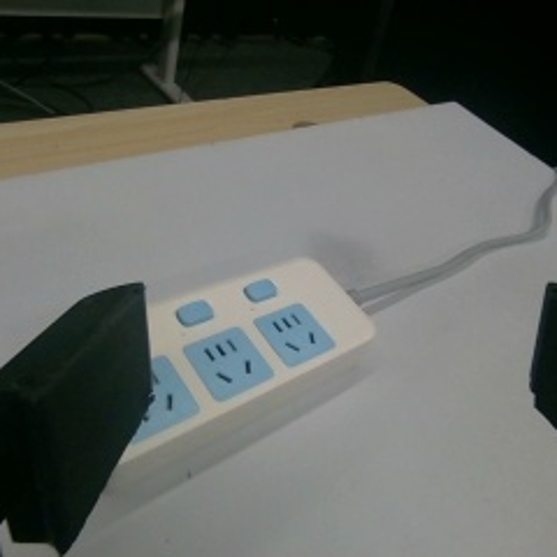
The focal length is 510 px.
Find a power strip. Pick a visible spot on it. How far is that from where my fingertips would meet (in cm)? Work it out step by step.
Where the fingertips would meet: pixel (340, 312), depth ≈ 11.4 cm
Power strip: pixel (258, 340), depth ≈ 25.9 cm
Forward = object depth - fingertip depth = 25.9 - 11.4 = 14.5 cm
Right of the fingertips ≈ -2.9 cm
Down from the fingertips ≈ 2.4 cm
Distance = √(forward² + right² + down²) = √(14.5² + (-2.9)² + 2.4²) = 15.0 cm
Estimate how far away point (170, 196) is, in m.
0.36
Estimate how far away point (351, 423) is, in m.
0.28
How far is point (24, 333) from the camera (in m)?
0.26
